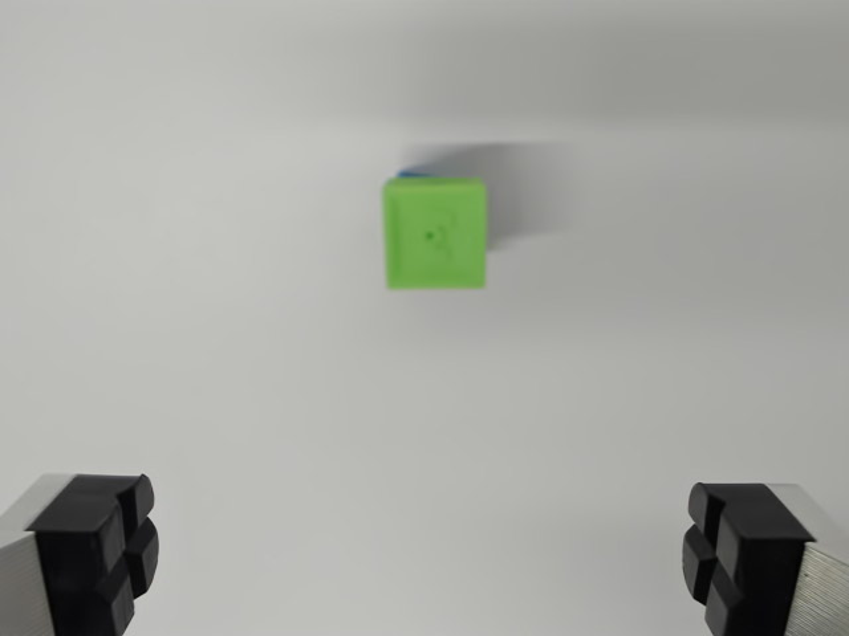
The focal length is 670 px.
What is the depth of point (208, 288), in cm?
47.1
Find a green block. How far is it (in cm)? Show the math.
Pixel: (434, 217)
Edges: (385, 233), (486, 233)
Apparent span = 486 - 385 = 101 px
Physical span ≈ 5.3 cm
Distance = focal length · physical span / apparent span = 670 · 5.3 / 101 = 35.2 cm
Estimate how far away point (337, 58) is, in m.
0.427
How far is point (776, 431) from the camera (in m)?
0.498
